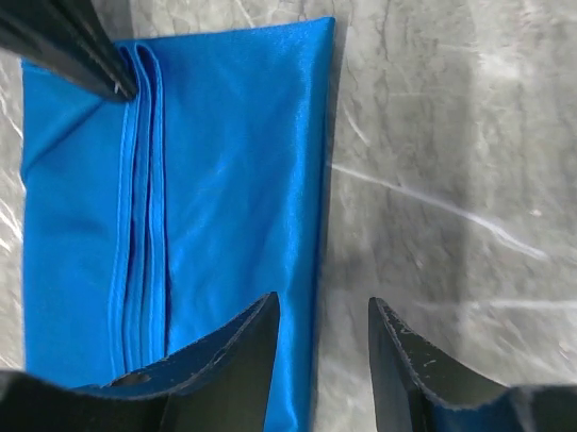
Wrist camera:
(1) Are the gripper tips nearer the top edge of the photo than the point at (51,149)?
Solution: no
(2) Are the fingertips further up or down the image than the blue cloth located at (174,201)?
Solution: down
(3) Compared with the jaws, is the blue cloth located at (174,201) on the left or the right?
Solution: left
